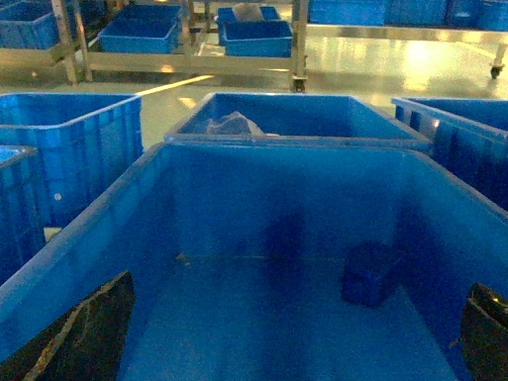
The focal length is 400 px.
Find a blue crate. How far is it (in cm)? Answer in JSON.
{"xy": [330, 120], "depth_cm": 94.0}
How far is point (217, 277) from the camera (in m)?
0.496
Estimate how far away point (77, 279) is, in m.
0.251
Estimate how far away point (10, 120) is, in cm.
90.6
